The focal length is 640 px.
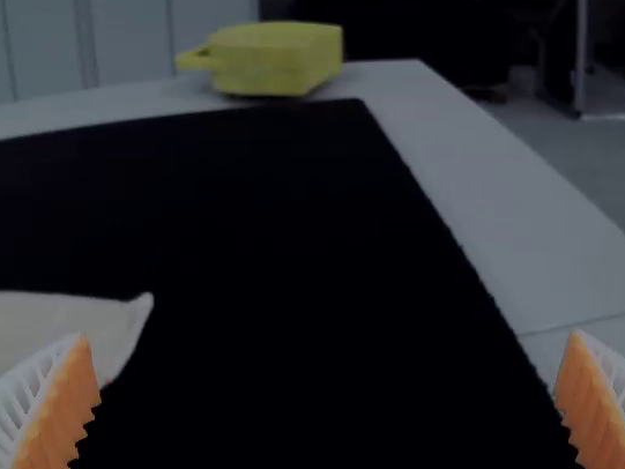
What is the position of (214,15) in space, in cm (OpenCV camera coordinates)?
(-53.3, -118.9, 324.5)

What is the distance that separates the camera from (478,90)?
3.323m

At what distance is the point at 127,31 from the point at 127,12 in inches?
4.54

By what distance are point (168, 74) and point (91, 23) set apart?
548mm

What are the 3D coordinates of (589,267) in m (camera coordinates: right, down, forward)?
(0.244, 0.028, 0.515)

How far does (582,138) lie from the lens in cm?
290.6

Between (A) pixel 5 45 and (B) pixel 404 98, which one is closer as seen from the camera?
(B) pixel 404 98

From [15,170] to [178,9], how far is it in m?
2.754

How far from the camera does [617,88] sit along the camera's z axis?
143.86 inches

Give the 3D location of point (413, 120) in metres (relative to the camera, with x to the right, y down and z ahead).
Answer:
(0.134, -0.153, 0.839)

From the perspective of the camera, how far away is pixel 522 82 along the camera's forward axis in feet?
12.194

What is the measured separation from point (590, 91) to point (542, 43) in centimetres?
60.4

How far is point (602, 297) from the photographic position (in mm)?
475

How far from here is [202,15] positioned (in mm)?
3232

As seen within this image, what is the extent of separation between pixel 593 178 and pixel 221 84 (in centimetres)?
205.6

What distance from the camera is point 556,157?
267.0 centimetres

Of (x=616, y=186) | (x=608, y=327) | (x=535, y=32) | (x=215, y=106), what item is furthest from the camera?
(x=535, y=32)

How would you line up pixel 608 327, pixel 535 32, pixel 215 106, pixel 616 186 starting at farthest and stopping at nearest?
pixel 535 32, pixel 616 186, pixel 215 106, pixel 608 327

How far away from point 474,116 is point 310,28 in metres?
0.292

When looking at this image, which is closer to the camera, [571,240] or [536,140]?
[571,240]

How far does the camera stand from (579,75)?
2.958 m

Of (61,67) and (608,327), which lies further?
(61,67)

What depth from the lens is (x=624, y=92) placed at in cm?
356.7
